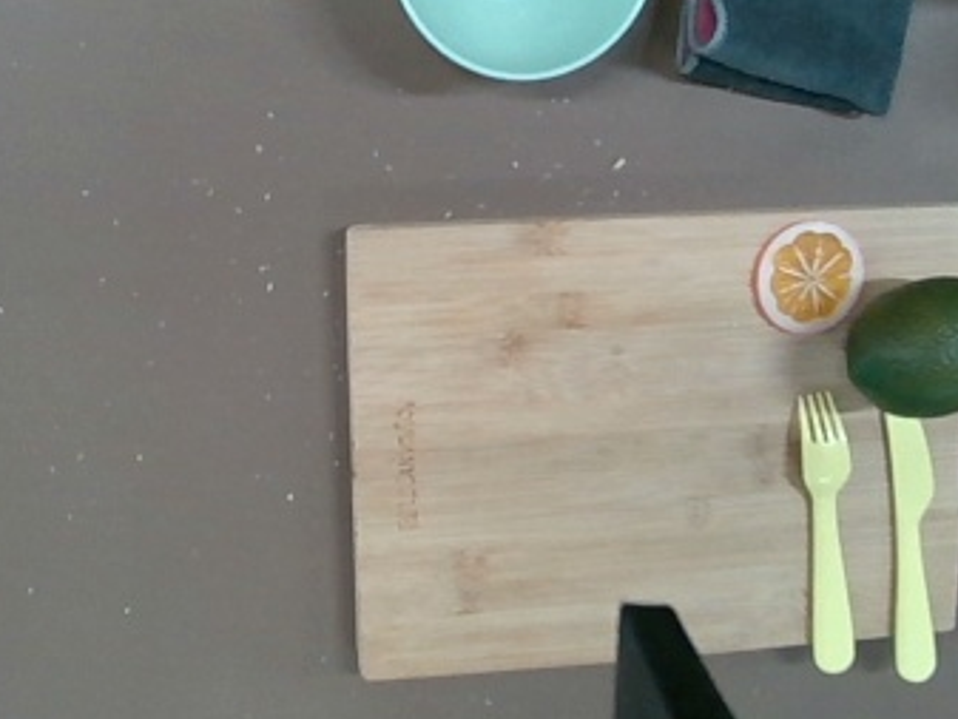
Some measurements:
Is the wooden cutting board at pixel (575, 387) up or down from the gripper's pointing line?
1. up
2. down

2

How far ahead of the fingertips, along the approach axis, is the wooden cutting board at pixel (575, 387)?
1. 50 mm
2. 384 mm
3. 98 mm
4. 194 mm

2

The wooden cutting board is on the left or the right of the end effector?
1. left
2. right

2

